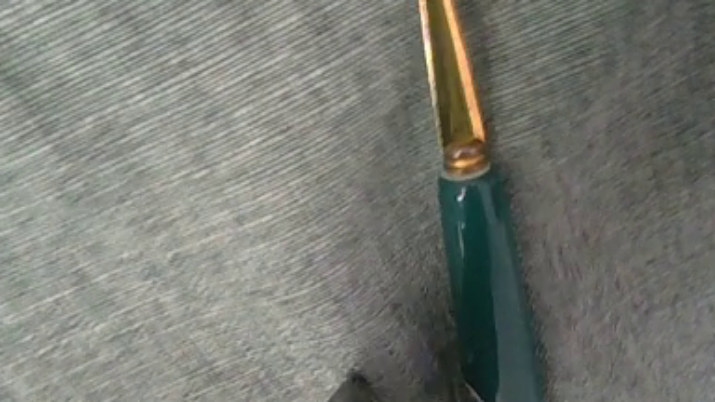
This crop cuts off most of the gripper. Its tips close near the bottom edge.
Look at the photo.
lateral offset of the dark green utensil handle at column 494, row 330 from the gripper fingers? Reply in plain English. The side offset from the fingertips to the dark green utensil handle at column 494, row 330 works out to 1.9cm to the right.
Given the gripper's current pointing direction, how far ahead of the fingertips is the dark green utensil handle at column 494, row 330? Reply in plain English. Along the gripper's pointing direction, the dark green utensil handle at column 494, row 330 lies ahead of the fingertips by 0.8cm.
